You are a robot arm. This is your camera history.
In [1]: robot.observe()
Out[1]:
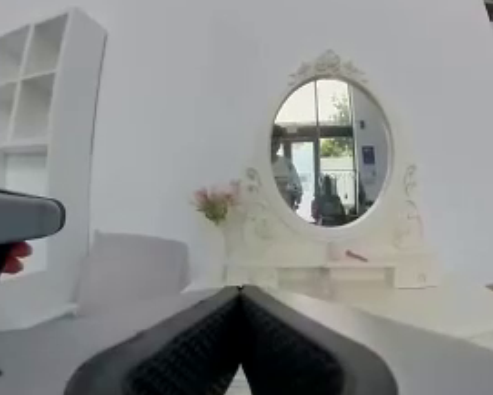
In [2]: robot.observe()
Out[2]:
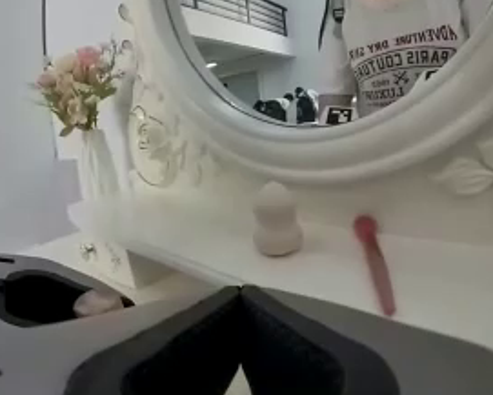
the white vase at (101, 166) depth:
477 mm
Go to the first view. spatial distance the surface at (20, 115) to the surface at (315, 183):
1372 mm
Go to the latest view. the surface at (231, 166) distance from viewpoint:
325 mm
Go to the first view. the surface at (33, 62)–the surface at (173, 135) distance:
841 mm
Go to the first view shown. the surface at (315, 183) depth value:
1030 mm
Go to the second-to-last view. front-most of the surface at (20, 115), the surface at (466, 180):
the surface at (466, 180)
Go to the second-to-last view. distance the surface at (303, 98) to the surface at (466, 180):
724 mm
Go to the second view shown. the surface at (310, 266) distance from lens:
209 mm
